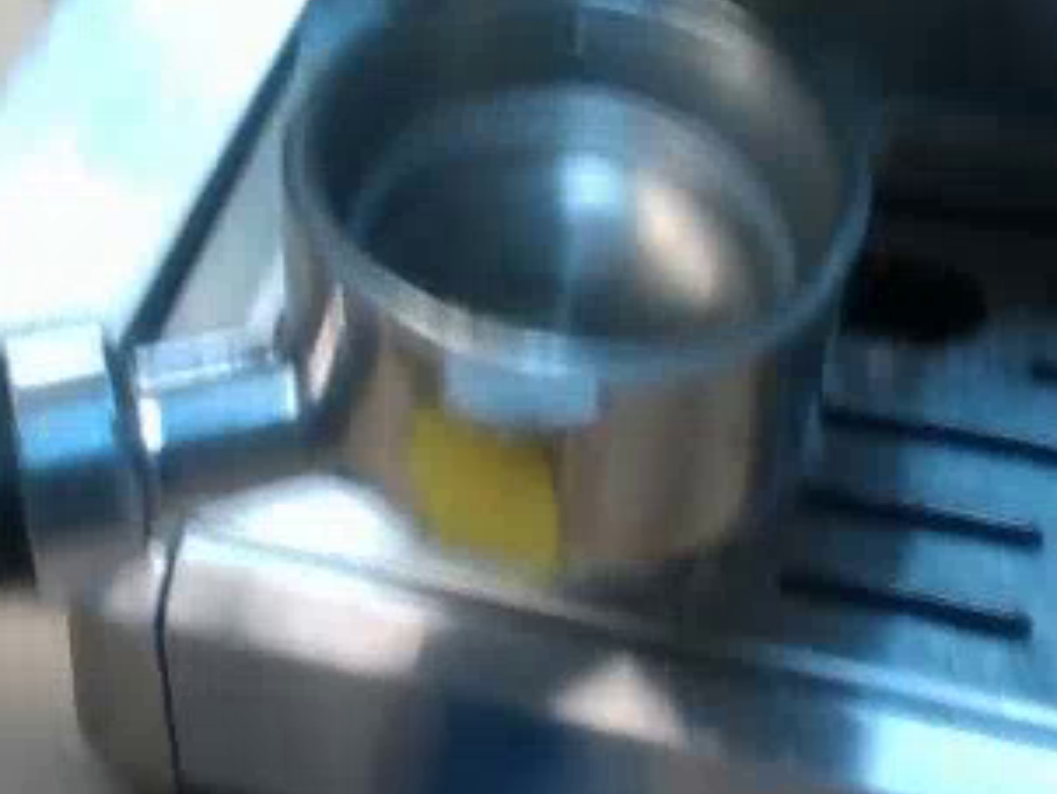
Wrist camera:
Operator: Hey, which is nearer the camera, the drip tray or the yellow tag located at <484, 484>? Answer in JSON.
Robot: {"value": "yellow tag"}
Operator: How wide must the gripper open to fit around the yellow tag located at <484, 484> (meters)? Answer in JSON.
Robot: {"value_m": 0.016}
